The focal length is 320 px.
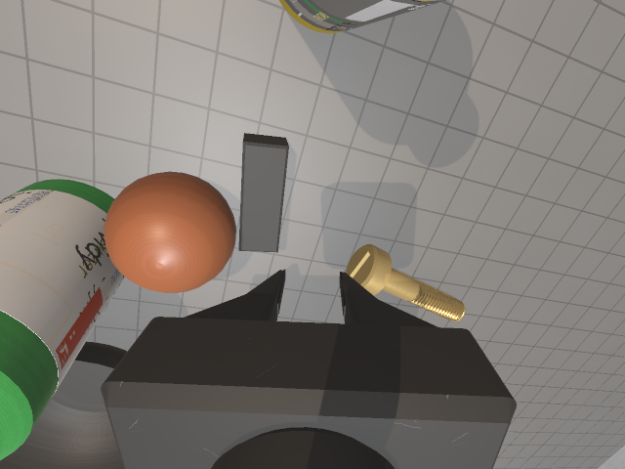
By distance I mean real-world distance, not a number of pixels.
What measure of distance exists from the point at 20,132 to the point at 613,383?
1.744ft

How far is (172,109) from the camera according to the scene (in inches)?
6.05

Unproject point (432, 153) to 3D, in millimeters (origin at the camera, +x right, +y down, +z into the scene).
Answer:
(69, -46, 185)

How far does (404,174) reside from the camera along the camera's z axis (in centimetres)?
18.8

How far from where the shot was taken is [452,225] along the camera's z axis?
21.1 cm

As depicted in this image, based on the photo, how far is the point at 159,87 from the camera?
14.8 centimetres

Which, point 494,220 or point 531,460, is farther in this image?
point 531,460

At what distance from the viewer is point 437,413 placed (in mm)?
67

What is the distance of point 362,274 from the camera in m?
0.189

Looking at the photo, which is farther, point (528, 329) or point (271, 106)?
point (528, 329)

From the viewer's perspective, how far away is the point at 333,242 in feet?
0.666

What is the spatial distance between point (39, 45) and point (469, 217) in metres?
0.239

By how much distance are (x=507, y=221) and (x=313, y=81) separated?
6.18 inches

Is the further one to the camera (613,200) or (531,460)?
(531,460)

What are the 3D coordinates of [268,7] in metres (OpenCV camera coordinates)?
(-0.019, -0.099, 0.140)

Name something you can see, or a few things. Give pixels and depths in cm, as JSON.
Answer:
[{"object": "block", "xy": [262, 191], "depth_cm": 15.7}, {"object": "ball", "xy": [170, 232], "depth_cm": 12.6}, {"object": "bolt", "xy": [377, 273], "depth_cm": 18.3}]

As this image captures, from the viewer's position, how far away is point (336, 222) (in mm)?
196

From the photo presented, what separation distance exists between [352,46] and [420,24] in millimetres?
34
